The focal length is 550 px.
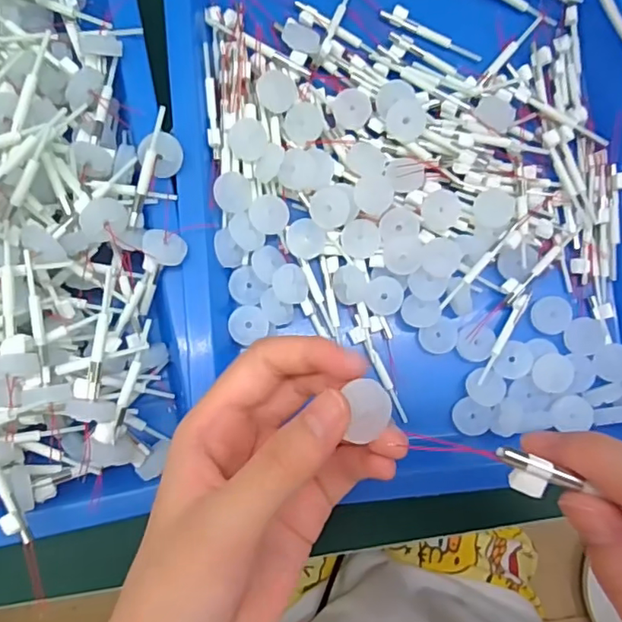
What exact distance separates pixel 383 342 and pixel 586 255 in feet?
0.410

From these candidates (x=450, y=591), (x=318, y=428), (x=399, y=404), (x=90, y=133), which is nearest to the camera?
(x=318, y=428)

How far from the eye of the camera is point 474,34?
1.078 ft

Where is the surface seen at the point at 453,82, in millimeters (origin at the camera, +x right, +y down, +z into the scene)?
(80, -128, 316)

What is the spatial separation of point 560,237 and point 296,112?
0.536 feet

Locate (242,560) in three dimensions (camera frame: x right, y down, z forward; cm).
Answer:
(-2.1, 7.9, 16.9)

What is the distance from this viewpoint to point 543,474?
0.149 meters

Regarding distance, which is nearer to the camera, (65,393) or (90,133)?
(65,393)

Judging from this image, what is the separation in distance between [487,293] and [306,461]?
18.7cm

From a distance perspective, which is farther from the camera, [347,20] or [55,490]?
[347,20]

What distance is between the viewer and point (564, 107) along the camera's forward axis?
0.325 metres

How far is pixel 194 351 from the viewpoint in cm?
26.9

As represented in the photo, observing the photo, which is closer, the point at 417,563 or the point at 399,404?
the point at 399,404

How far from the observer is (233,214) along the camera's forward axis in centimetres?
29.0

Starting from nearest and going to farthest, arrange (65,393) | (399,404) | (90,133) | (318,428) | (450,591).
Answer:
(318,428) < (65,393) < (90,133) < (399,404) < (450,591)

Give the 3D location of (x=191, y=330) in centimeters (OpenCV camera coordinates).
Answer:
(-5.9, 1.0, 27.0)

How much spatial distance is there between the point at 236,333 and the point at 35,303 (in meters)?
0.095

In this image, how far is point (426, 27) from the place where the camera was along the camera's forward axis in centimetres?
32.9

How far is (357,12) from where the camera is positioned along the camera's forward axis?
0.327m

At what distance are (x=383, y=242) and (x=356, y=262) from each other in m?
0.018

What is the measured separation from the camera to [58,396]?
0.776ft

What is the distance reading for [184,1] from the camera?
0.968ft

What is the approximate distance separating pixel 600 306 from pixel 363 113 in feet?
0.564
